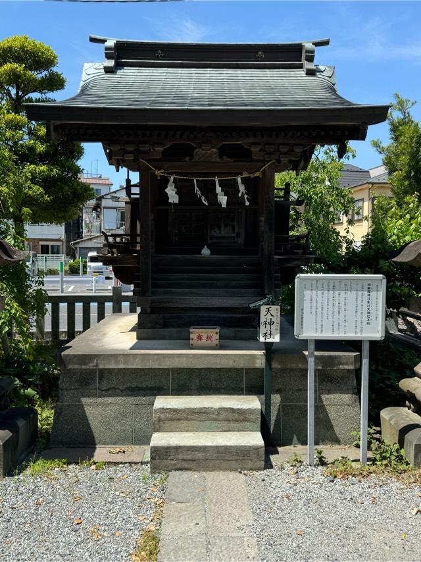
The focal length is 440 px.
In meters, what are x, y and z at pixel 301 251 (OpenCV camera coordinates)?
(1.52, -0.49, 7.31)

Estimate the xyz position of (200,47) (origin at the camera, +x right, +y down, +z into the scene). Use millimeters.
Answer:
(-182, -4454, 8336)

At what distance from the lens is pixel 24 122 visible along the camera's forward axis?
1005 centimetres

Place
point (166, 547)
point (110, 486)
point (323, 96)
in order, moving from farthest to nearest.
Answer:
point (323, 96) > point (110, 486) > point (166, 547)

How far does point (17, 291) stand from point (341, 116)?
5.66 meters

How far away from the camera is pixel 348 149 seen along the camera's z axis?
12.8 metres

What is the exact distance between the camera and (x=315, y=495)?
4312 millimetres

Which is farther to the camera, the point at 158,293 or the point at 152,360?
the point at 158,293

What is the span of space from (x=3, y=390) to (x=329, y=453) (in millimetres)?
4085

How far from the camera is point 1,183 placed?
23.2 feet

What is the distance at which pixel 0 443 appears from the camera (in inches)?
182

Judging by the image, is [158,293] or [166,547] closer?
[166,547]

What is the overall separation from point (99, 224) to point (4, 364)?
147ft

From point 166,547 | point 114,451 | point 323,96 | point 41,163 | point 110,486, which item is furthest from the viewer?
point 41,163

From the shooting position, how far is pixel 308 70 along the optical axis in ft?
26.0

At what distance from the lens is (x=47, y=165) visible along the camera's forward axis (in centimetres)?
1027

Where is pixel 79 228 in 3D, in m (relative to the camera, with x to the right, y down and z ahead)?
(-16.63, -6.63, 55.47)

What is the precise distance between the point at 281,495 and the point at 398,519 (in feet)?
3.48

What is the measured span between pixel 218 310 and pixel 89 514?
383cm

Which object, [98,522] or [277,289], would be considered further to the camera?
[277,289]

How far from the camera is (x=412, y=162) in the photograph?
1290 cm

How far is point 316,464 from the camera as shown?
5.03m

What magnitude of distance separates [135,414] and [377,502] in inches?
118
